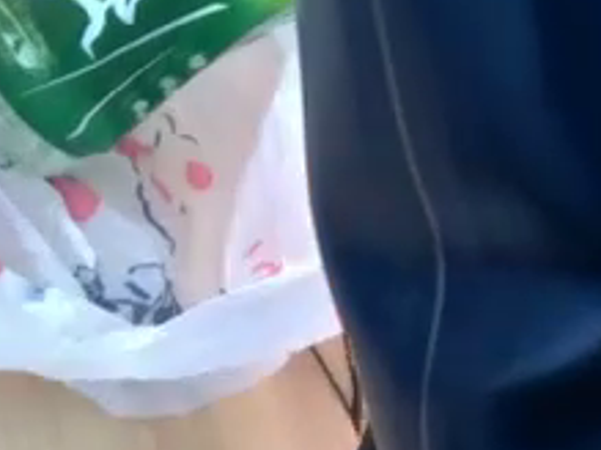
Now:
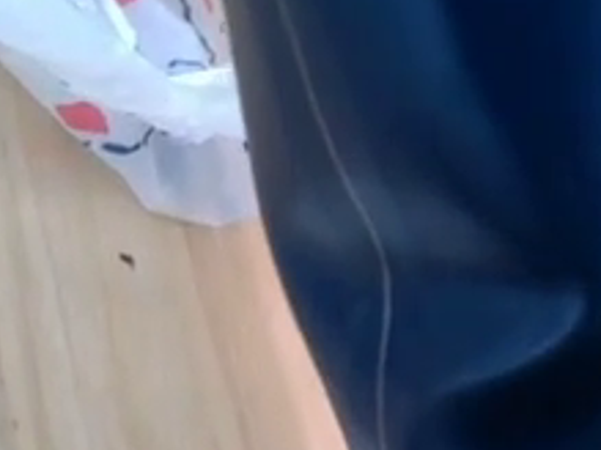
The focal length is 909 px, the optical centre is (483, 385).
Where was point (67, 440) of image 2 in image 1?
out of view
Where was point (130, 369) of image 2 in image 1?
out of view
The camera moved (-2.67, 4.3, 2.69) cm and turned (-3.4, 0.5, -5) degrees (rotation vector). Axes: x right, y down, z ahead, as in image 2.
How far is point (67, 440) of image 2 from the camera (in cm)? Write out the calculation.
In image 1: out of view, so can't triangulate
Estimated depth ≈ 23.9 cm
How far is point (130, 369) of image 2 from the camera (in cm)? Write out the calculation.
In image 1: out of view, so can't triangulate
Estimated depth ≈ 28.0 cm
